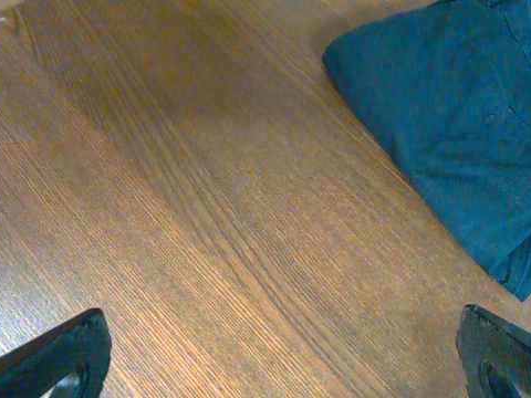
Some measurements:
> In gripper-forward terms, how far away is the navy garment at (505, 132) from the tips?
Around 24.5cm.
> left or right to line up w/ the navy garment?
Right.
